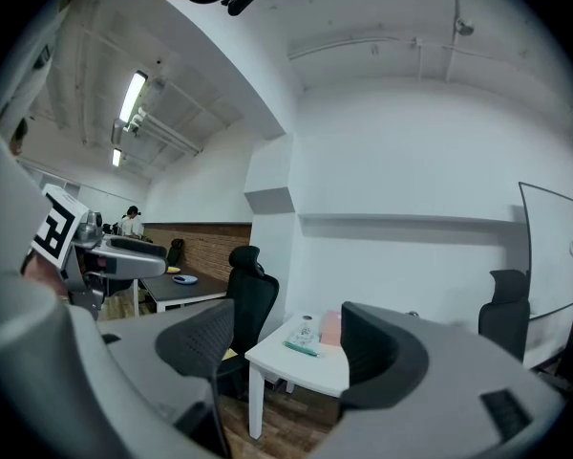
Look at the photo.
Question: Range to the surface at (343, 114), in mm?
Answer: It's roughly 1062 millimeters from the lens.

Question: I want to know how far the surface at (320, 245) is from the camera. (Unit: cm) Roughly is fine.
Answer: The camera is 110 centimeters from the surface at (320, 245).

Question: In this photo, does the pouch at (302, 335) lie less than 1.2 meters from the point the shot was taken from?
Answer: yep

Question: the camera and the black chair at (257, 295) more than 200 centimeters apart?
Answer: nope

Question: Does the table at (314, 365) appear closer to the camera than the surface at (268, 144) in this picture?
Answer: yep

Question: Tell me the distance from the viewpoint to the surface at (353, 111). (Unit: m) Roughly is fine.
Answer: It's roughly 1.02 meters from the lens.

